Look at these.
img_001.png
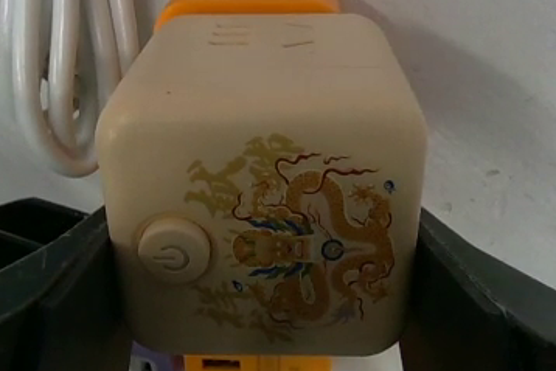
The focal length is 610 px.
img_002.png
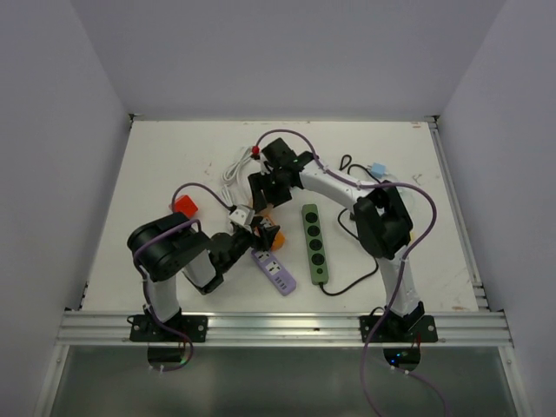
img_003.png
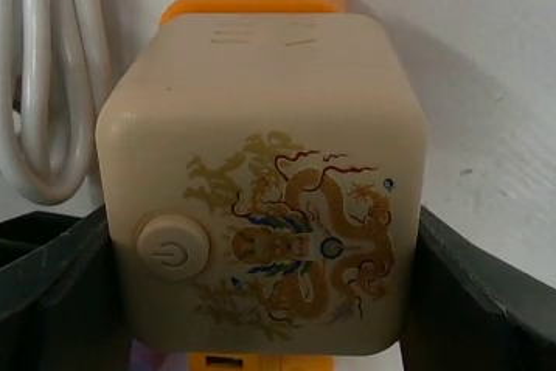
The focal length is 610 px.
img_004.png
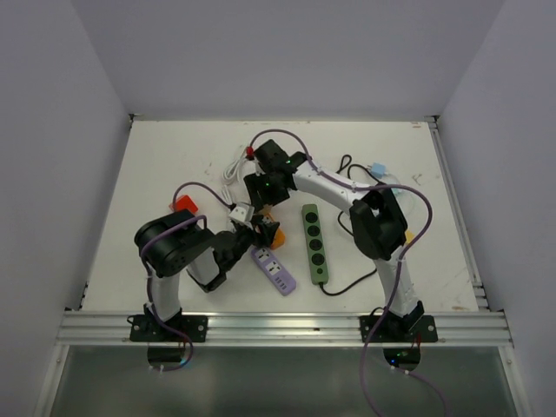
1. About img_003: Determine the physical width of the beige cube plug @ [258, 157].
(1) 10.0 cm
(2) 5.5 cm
2
